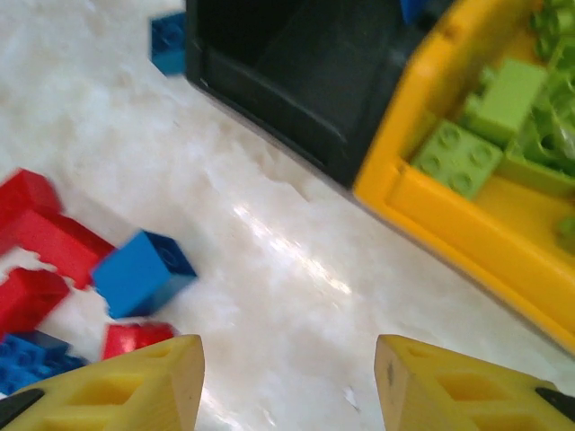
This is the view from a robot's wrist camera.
(1) Which way does the red bricks at (x=36, y=233) travel if it's shoved inward, toward the photo's middle, left or right?
a. right
b. left
Solution: a.
(2) If the gripper visits the red bricks at (x=36, y=233) and then comes home, is the homeward part of the trip rightward as seen from the wrist camera?
a. yes
b. no
Solution: a.
